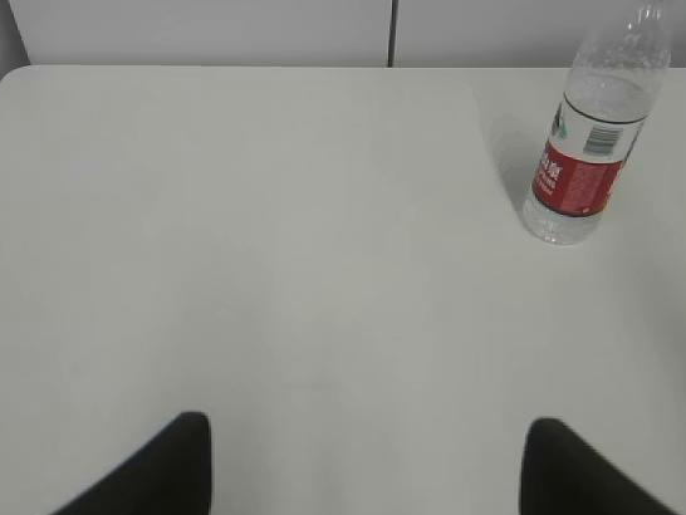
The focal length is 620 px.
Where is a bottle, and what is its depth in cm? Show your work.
Location: (617, 74)
Endpoints: (562, 102), (637, 133)
Span in the image = √((637 - 562)² + (133 - 102)²) = 81 px
True span ≈ 5.6 cm
Distance from the camera = focal length · true span / span in the image = 620 · 5.6 / 81 = 42.9 cm
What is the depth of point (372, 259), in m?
0.490
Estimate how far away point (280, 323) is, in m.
0.440
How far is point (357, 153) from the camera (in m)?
0.589
